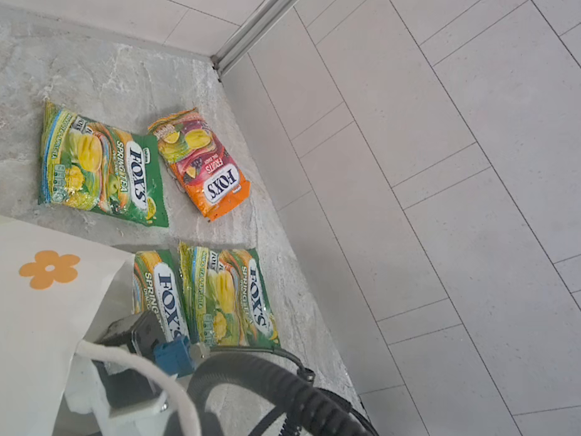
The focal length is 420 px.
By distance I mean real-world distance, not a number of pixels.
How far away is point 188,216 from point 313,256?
0.924 ft

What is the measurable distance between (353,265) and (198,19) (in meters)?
0.47

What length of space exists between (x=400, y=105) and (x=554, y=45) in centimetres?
18.2

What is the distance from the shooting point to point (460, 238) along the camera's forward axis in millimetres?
669

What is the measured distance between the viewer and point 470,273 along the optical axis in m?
0.67

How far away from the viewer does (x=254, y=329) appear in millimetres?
564

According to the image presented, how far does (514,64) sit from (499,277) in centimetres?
26.1

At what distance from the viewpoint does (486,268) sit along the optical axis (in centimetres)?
66.0

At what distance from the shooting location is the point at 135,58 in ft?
1.99

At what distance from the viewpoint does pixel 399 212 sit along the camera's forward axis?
703 mm

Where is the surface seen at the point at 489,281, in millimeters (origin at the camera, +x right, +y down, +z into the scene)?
(257, 77, 661)

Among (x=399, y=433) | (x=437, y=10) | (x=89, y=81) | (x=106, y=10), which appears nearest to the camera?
(x=89, y=81)

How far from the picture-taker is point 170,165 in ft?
1.87

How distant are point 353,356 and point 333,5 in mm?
547

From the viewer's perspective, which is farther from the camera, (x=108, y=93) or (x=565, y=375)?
(x=565, y=375)

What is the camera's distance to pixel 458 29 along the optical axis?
62.8 centimetres

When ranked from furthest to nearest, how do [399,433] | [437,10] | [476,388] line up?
[399,433], [476,388], [437,10]

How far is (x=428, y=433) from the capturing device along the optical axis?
2.388 ft

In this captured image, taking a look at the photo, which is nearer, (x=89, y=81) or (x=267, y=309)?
(x=89, y=81)

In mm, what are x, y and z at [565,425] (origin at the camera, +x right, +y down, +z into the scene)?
(328, 239, 646)

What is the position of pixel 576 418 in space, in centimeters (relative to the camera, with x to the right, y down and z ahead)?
(33.8, 22.7, 64.0)

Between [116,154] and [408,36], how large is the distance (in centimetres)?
45.6

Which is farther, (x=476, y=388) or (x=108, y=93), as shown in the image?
(x=476, y=388)
